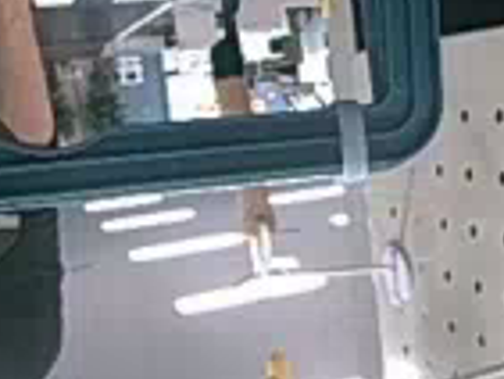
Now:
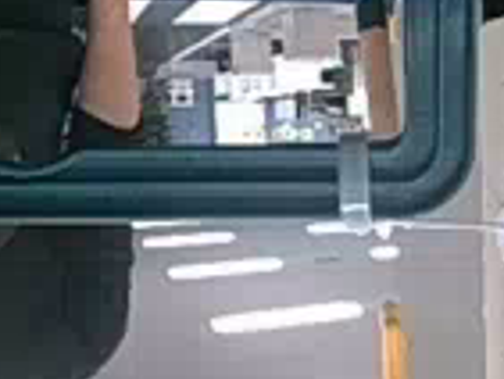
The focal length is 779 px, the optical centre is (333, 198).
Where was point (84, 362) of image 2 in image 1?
out of view
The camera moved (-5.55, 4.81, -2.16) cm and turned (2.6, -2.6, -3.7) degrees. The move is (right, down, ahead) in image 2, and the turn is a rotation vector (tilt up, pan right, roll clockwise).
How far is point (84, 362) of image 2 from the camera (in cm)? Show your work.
In image 1: out of view, so can't triangulate
Depth: about 119.2 cm
